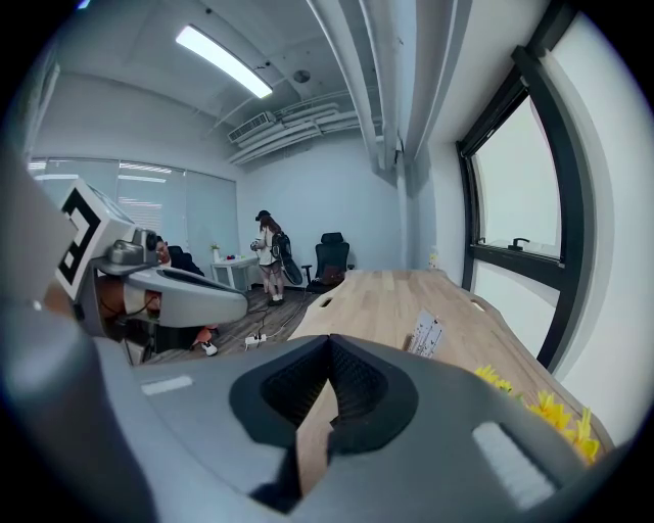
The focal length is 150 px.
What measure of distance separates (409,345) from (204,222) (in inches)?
123.64

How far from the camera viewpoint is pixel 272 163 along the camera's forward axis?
262.6 centimetres

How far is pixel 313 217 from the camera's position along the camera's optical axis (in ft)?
8.183

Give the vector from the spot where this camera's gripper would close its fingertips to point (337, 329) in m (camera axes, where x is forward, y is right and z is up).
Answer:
(0.367, 0.035, -0.180)

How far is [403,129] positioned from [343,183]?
46.24 inches

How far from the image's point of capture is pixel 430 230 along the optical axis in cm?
118.5

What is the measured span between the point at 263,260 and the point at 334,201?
1.436 metres

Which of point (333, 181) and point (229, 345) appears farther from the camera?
point (333, 181)

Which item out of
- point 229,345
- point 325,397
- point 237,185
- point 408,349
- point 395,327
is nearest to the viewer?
point 325,397

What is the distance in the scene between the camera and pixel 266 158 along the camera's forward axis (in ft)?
8.740

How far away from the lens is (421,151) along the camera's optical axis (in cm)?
116.9

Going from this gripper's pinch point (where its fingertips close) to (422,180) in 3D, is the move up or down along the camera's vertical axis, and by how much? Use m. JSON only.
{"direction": "up", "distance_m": 0.822}

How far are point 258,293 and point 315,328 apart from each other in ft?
9.042

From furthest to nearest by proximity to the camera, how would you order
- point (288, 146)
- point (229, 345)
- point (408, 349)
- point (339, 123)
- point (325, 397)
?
point (288, 146) → point (339, 123) → point (229, 345) → point (408, 349) → point (325, 397)

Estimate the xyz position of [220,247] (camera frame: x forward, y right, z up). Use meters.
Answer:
(2.510, -2.020, 0.192)

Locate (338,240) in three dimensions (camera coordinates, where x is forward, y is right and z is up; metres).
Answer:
(2.256, 0.144, 0.259)

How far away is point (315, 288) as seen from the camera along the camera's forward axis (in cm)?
171.8

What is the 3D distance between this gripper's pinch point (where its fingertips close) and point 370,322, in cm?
44.9

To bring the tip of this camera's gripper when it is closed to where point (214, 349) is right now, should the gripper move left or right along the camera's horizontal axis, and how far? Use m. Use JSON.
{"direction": "left", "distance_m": 1.123}

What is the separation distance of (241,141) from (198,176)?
0.964m

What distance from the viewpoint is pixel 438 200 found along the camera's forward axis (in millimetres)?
983

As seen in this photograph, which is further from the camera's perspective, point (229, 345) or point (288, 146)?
point (288, 146)

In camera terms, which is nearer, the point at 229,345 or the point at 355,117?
the point at 229,345

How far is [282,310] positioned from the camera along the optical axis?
214.6 cm

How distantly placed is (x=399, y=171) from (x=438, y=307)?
5.356ft

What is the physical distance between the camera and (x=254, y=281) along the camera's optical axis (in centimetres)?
317.2

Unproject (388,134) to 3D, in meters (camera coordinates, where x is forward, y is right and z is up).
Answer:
(1.119, 0.541, 1.120)
